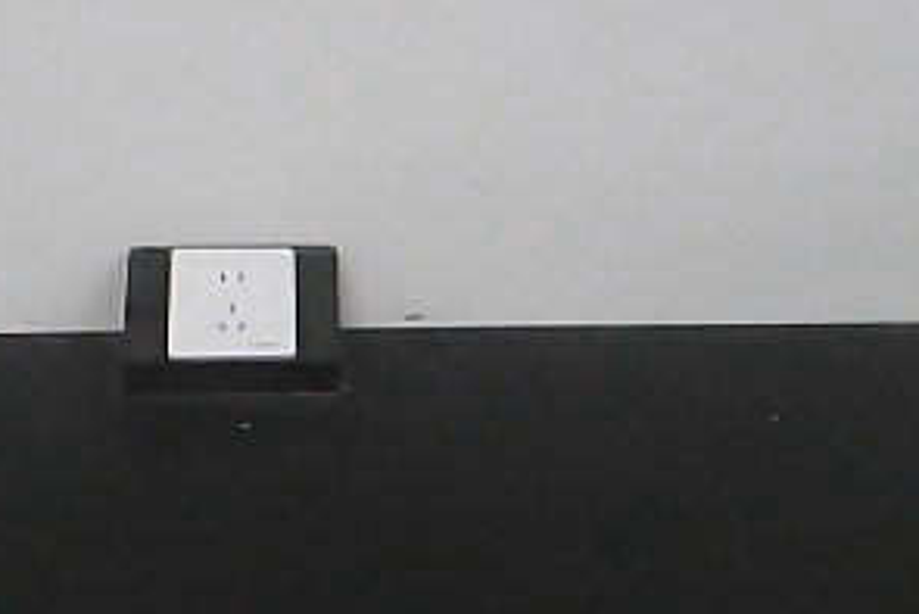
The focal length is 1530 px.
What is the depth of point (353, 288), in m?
1.101
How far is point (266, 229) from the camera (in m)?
1.082
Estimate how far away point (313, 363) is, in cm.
102.7
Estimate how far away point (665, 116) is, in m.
1.050
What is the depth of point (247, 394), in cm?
101.7
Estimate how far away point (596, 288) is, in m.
1.104
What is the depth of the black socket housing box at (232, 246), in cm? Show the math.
Edge pixels: (129, 247), (334, 244)
True size ≈ 14.6 cm
Size in pixels = √((334 − 129)² + (247 − 244)²) = 205 px
Depth = focal length × true size / size in pixels = 1530 × 14.6 / 205 = 109.0 cm
